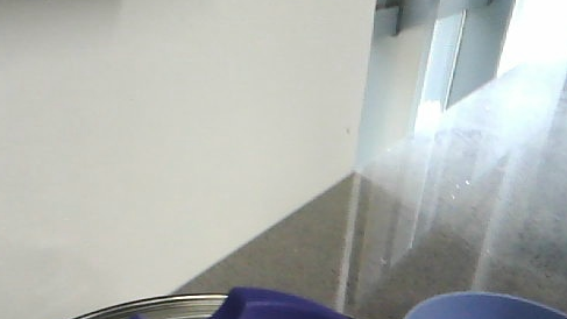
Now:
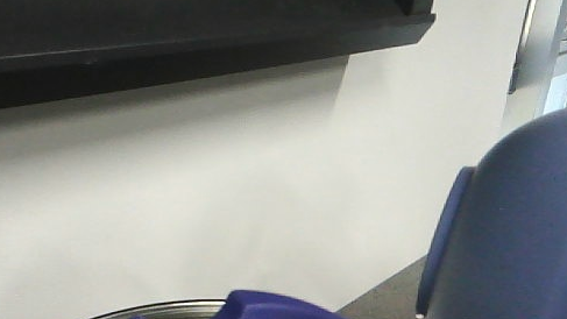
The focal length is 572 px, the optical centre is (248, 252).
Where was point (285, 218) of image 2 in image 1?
[69, 171]
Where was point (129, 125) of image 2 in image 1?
out of view
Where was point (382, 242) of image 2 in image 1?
[230, 201]
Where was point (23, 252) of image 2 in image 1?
out of view
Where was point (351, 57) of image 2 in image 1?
out of view
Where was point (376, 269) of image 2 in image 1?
[226, 234]
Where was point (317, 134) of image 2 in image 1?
[103, 52]
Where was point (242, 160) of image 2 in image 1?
out of view
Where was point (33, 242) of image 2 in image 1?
out of view
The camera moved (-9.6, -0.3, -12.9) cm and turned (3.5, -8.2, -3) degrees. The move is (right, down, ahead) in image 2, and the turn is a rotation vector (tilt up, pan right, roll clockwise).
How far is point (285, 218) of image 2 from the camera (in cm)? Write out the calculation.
In image 1: (69, 171)
Lens distortion: small
Without the rotation = (69, 171) rotated by (-3.5, 8.2, 3) degrees = (160, 202)
Shift in x = 160 - 285 = -125 px
Pixels from centre = 160 - 248 = -88 px
Depth = (focal length * move right - pixels from centre * move ahead) / shift = (572 * (-9.6) - (-88) * (-12.9)) / (-125) = (-5491.2 - 1135.2) / (-125) = -6626.4 / (-125) = 53.0 cm
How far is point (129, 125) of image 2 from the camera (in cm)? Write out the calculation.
In image 1: out of view, so can't triangulate
Estimated depth: about 37.7 cm
